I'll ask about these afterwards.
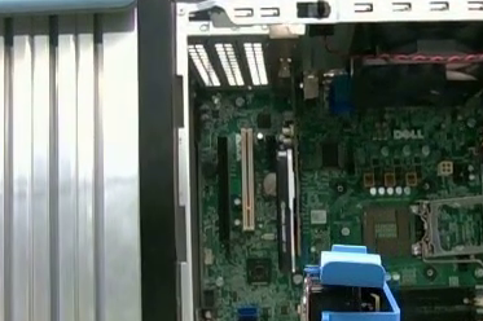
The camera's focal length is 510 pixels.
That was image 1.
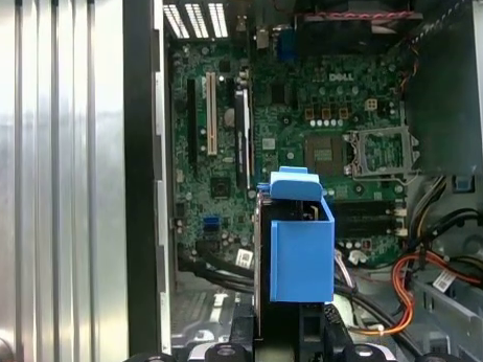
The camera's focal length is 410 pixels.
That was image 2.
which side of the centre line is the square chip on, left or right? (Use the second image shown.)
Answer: right
